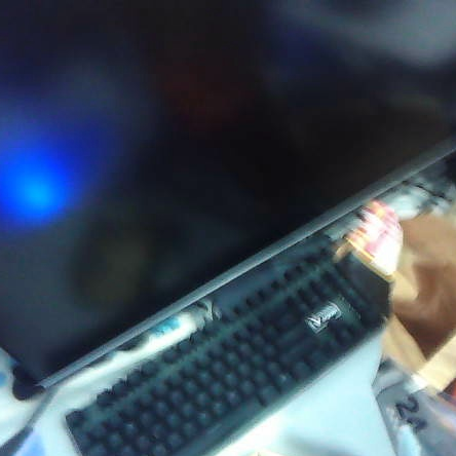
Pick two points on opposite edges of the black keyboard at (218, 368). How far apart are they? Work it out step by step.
True span ≈ 12.6 cm
Edges: (194, 333), (253, 421)
Span in pixels = √((253 - 194)² + (421 - 333)²) = 106 px
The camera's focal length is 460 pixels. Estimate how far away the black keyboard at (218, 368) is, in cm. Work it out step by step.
Depth = focal length · true span / span in pixels = 460 · 12.6 / 106 = 54.7 cm
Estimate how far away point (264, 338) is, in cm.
57.8
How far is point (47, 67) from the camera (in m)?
0.250
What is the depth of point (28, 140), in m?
0.271
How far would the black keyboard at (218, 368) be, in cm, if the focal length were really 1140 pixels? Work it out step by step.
Depth = focal length · true span / span in pixels = 1140 · 12.6 / 106 = 135.5 cm
